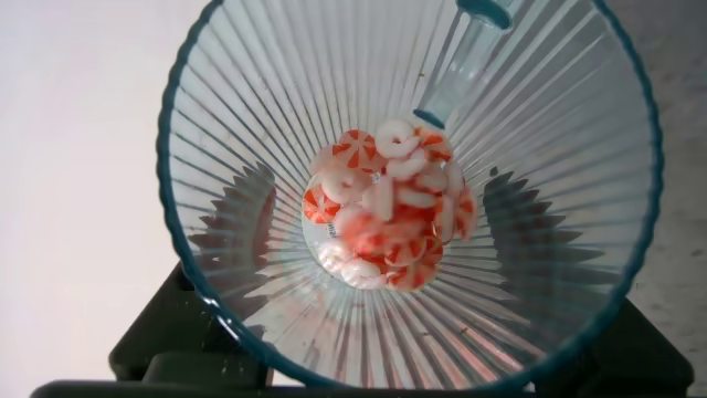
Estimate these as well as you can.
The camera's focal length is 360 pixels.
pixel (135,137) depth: 13.2 inches
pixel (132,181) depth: 13.4 inches
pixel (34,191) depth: 14.5 inches
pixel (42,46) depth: 13.8 inches
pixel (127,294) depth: 14.0 inches
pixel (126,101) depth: 13.1 inches
